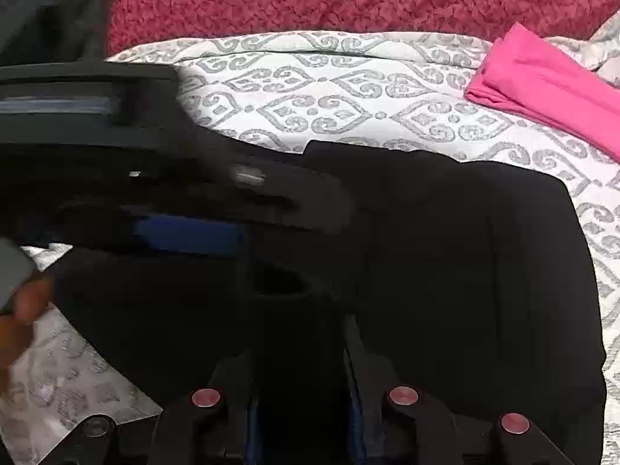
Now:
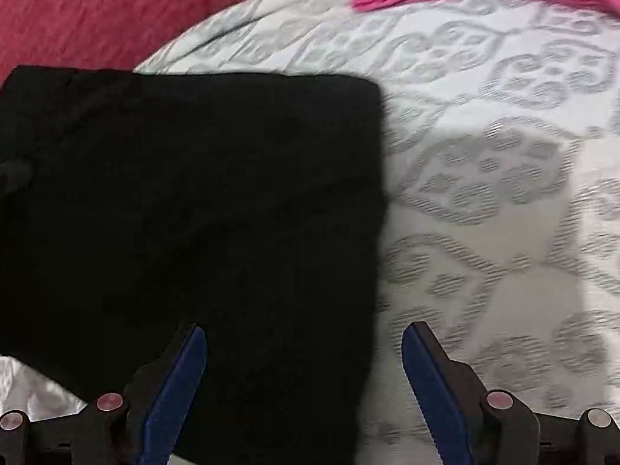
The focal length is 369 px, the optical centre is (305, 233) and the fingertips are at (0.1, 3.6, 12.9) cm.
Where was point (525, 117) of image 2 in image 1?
[594, 258]
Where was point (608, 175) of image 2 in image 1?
out of view
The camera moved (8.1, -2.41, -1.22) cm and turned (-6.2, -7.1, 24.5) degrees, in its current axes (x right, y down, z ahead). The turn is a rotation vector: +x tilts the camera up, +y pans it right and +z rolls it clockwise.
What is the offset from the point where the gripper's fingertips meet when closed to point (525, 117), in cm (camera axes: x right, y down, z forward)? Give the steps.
Match in image 1: (594, 258)
Lens distortion: too large to triangulate
Depth ≈ 18.1 cm
Right of the camera ≈ 12.9 cm
Down from the camera ≈ -6.8 cm
Offset = (right, down, depth) - fingertips = (12.9, -6.8, 18.1) - (0.1, 3.6, 12.9) = (12.8, -10.4, 5.2) cm
Between the fingers? no
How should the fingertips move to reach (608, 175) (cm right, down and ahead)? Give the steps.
Match in image 1: out of view, so can't triangulate
Depth ≈ 13.8 cm
Right of the camera ≈ 15.3 cm
Down from the camera ≈ -2.9 cm
Offset = (right, down, depth) - fingertips = (15.3, -2.9, 13.8) - (0.1, 3.6, 12.9) = (15.2, -6.5, 0.9) cm
Between the fingers? no
